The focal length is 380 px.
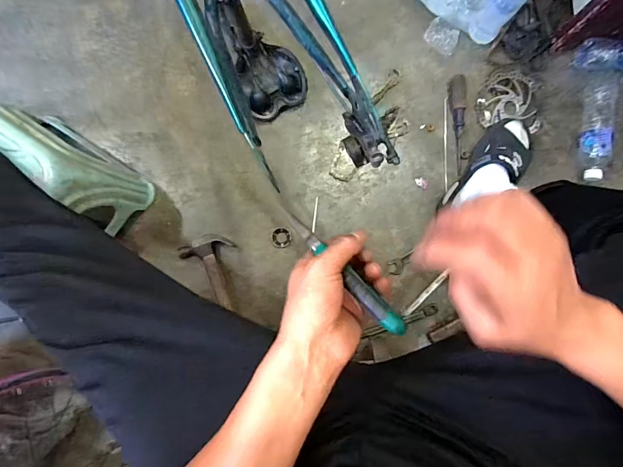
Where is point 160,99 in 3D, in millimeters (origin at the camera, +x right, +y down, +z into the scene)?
(-318, -286, 842)

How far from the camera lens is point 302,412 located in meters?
0.308

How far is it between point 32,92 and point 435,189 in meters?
0.862

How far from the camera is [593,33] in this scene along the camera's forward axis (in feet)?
2.538

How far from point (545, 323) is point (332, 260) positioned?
170 mm

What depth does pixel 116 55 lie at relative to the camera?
0.840m

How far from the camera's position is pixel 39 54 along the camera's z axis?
84.7 centimetres

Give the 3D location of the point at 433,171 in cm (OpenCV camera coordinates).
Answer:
(26.9, -13.4, 81.4)

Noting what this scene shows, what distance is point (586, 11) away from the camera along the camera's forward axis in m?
0.700

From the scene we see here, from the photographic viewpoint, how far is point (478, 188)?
28.70 inches

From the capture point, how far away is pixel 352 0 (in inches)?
33.35

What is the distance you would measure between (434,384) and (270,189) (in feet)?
1.738

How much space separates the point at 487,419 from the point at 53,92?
0.967m

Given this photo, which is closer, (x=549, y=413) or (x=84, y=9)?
(x=549, y=413)

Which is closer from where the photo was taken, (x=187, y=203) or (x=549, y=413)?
(x=549, y=413)

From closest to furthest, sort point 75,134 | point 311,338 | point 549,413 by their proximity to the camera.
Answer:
point 311,338 < point 549,413 < point 75,134

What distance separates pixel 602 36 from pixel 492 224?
86.6cm

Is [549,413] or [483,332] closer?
[483,332]

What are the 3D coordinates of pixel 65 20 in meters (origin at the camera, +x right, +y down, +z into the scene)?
(-0.520, -0.453, 0.855)

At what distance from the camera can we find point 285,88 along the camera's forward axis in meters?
0.791

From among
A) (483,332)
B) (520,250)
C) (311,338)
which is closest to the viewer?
(520,250)

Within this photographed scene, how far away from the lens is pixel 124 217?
75.6 centimetres

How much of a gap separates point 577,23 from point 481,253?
0.791 meters
